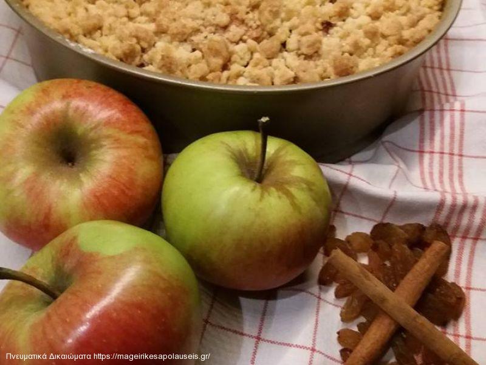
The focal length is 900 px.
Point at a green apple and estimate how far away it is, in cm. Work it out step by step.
Location: (246, 209)
Opposite edges: (164, 180), (324, 238)
Apparent size = √((324 - 164)² + (238 - 180)²) = 170 px
Real size ≈ 7.4 cm
Depth = focal length · real size / apparent size = 900 · 7.4 / 170 = 39.2 cm
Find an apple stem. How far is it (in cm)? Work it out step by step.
Location: (262, 148)
Opposite edges: (259, 182), (264, 117)
Apparent size = √((264 - 259)² + (182 - 117)²) = 65 px
Real size ≈ 2.8 cm
Depth = focal length · real size / apparent size = 900 · 2.8 / 65 = 38.8 cm
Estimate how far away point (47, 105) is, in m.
0.413
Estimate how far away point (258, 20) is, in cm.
46.6
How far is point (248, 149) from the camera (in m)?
0.410
